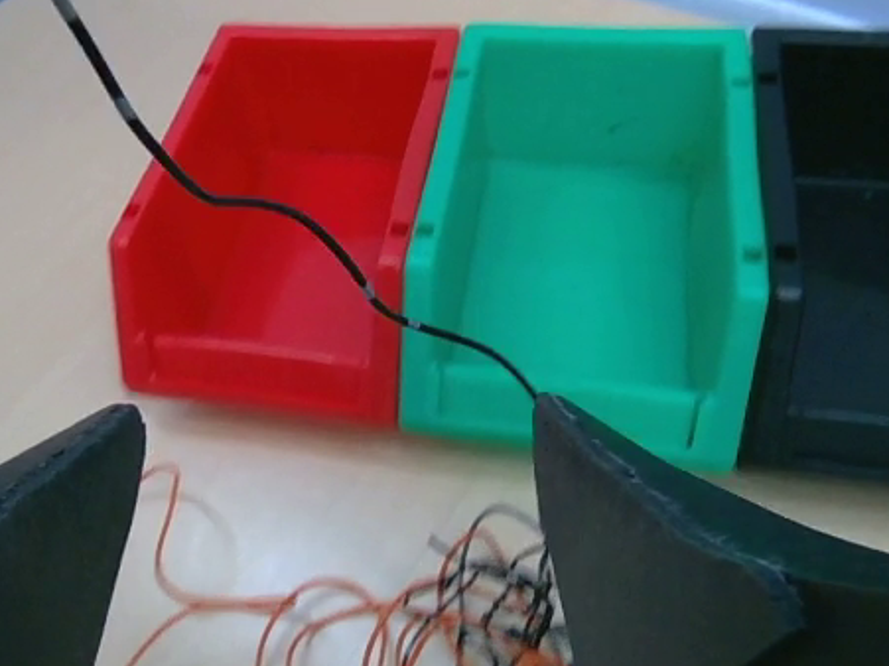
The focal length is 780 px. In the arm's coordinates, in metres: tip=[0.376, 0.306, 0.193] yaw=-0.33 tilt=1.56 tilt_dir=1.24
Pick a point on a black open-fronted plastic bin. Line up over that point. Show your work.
Black open-fronted plastic bin: pixel (874, 121)
Spot straight below the gripper: (420, 662)
Error right in the picture: about 0.215 m
Error up in the picture: about 0.196 m
Picture right, in the arm's axes = (cos(yaw), sin(yaw)) = (cos(-0.33), sin(-0.33)) = (0.946, -0.324)
Picture up, in the arm's axes = (-sin(yaw), cos(yaw)) = (0.324, 0.946)
Move = error right * picture right + error up * picture up = 0.215 * (0.946, -0.324) + 0.196 * (0.324, 0.946) = (0.267, 0.116) m
Target = tip + move = (0.376, 0.306) + (0.267, 0.116) = (0.643, 0.422) m
Distance to move = sqrt(0.267^2 + 0.116^2) = 0.291 m
Lined up before moving (within 0.02 m)? 0.291 >= 0.02, so no
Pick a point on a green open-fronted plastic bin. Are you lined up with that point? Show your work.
Green open-fronted plastic bin: pixel (588, 239)
Spot straight below the gripper: (420, 662)
Error right in the picture: about 0.091 m
Error up in the picture: about 0.181 m
Picture right, in the arm's axes = (cos(yaw), sin(yaw)) = (cos(-0.33), sin(-0.33)) = (0.946, -0.324)
Picture up, in the arm's axes = (-sin(yaw), cos(yaw)) = (0.324, 0.946)
Move = error right * picture right + error up * picture up = 0.091 * (0.946, -0.324) + 0.181 * (0.324, 0.946) = (0.145, 0.142) m
Target = tip + move = (0.376, 0.306) + (0.145, 0.142) = (0.521, 0.448) m
Distance to move = sqrt(0.145^2 + 0.142^2) = 0.203 m
Lined up (within 0.02 m)? 0.203 >= 0.02, so no
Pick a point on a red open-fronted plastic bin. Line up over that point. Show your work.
Red open-fronted plastic bin: pixel (237, 308)
Spot straight below the gripper: (420, 662)
Error right in the picture: about -0.078 m
Error up in the picture: about 0.163 m
Picture right, in the arm's axes = (cos(yaw), sin(yaw)) = (cos(-0.33), sin(-0.33)) = (0.946, -0.324)
Picture up, in the arm's axes = (-sin(yaw), cos(yaw)) = (0.324, 0.946)
Move = error right * picture right + error up * picture up = -0.078 * (0.946, -0.324) + 0.163 * (0.324, 0.946) = (-0.021, 0.179) m
Target = tip + move = (0.376, 0.306) + (-0.021, 0.179) = (0.355, 0.485) m
Distance to move = sqrt((-0.021)^2 + 0.179^2) = 0.180 m
Lined up before moving (within 0.02 m)? 0.180 >= 0.02, so no
